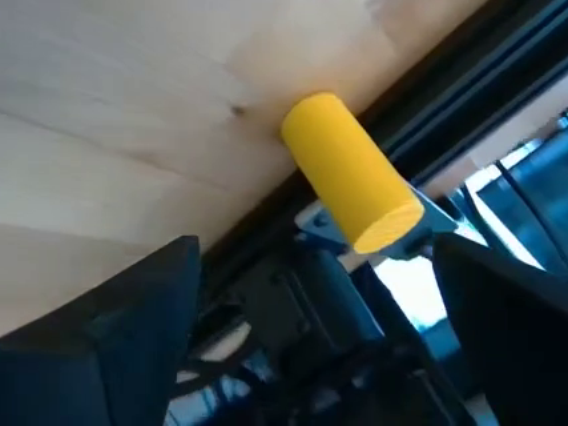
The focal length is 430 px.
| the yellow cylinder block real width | 1.2 inches |
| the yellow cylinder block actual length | 2.7 inches |
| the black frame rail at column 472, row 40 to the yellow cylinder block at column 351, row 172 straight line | 3.5 inches |
